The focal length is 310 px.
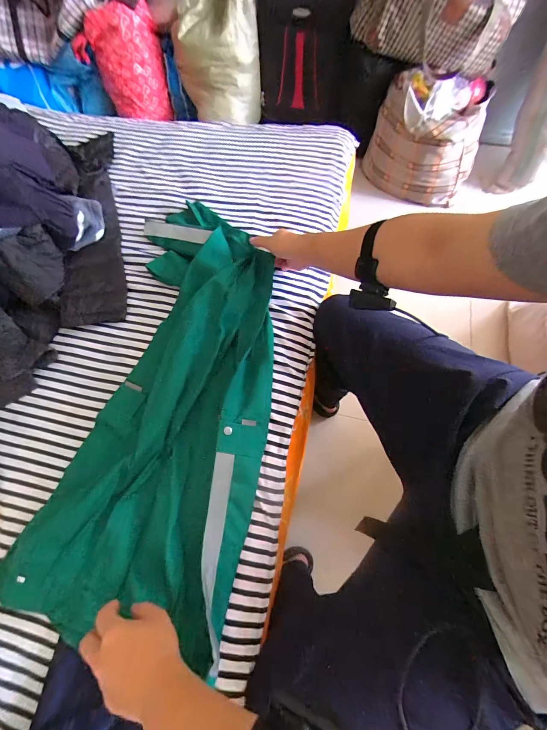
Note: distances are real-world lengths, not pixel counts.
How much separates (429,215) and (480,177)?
60.75 inches

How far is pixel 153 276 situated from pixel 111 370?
226 mm

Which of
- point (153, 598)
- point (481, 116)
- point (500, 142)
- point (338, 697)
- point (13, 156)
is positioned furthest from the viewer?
point (500, 142)

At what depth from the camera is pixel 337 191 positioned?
2.617 ft

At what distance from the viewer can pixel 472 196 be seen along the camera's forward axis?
135.9 cm

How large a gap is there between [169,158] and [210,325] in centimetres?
56.9

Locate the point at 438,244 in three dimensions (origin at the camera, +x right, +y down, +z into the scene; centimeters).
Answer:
(21.0, -15.3, 39.3)

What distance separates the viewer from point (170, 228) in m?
0.722

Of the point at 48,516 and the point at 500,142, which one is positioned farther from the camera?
the point at 500,142

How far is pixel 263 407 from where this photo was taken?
1.854 ft

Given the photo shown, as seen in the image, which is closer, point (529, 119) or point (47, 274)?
point (47, 274)

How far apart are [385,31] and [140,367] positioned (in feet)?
4.592

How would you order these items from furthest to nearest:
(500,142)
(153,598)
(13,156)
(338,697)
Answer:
(500,142) → (13,156) → (153,598) → (338,697)

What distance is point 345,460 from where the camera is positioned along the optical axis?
100.2 cm

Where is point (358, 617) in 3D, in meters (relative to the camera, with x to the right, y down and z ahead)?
(0.117, 0.346, 0.425)

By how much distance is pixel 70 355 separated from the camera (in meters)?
0.645

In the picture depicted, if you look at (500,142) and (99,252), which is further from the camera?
(500,142)

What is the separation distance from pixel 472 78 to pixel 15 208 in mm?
1583

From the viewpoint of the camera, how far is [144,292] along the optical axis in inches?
26.98

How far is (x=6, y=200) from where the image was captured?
0.608 m

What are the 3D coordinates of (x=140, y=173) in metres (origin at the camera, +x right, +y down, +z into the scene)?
(-0.358, -0.516, 0.835)

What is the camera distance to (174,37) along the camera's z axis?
1.183m

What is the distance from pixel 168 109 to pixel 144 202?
3.403 feet
